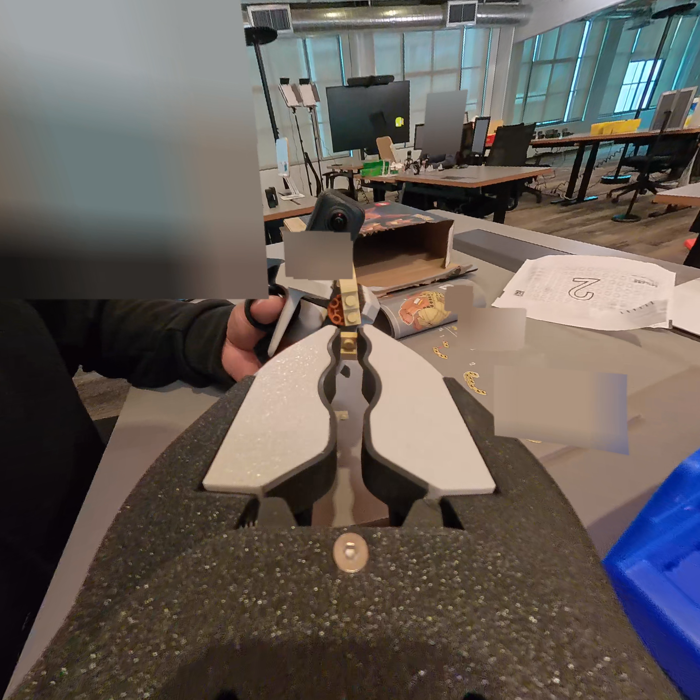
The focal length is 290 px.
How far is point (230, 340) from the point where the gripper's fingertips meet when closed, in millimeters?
160

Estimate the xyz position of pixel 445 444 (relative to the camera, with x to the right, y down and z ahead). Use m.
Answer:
(0.024, 0.024, 0.073)

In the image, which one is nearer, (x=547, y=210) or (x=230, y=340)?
(x=230, y=340)

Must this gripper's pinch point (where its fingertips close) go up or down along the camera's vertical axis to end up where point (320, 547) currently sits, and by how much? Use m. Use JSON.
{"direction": "down", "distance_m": 0.043}

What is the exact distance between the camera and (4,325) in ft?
0.72

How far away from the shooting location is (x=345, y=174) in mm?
4175

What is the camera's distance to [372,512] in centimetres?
19.6

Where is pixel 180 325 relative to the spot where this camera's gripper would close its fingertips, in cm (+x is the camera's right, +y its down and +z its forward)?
(-17.5, -1.6, 16.0)

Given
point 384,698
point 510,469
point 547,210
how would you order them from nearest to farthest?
point 384,698, point 510,469, point 547,210

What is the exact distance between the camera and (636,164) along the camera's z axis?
3.44 m

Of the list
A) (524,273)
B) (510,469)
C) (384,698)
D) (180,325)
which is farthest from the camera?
(524,273)

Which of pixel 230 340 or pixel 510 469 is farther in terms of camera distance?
pixel 230 340

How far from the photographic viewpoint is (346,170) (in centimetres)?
424.7

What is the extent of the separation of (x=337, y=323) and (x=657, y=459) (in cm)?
24.1

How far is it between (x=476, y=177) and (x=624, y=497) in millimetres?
2667

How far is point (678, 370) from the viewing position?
0.26m

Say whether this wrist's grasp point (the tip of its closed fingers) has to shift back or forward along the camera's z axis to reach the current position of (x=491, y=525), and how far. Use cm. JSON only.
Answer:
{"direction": "back", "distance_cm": 8.7}

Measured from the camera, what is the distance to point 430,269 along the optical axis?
521 mm

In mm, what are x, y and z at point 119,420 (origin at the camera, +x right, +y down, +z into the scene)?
(-236, 72, 300)

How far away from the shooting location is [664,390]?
0.25 metres

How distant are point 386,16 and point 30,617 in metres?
7.28

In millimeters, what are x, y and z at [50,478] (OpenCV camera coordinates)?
(-226, 97, 221)

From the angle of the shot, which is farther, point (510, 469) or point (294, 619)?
point (510, 469)

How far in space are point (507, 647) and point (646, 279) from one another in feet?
1.58

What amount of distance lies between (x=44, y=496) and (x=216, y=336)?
16.8 cm

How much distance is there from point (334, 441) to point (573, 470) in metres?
0.21

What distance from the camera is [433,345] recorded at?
0.33m
